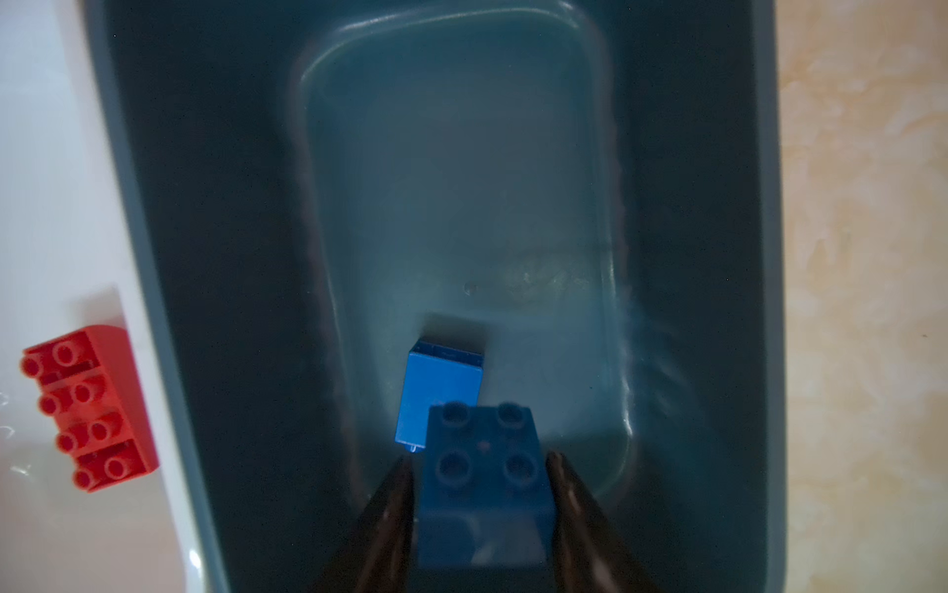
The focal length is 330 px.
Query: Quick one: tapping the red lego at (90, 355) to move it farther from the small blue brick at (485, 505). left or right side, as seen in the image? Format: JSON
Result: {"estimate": "right"}
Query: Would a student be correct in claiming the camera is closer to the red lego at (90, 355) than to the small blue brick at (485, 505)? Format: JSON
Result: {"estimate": "no"}
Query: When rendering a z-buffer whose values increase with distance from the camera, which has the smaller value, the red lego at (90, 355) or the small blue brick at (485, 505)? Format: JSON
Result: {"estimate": "the small blue brick"}
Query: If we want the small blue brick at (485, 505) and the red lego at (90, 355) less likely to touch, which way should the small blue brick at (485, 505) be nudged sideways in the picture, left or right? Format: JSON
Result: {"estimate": "right"}
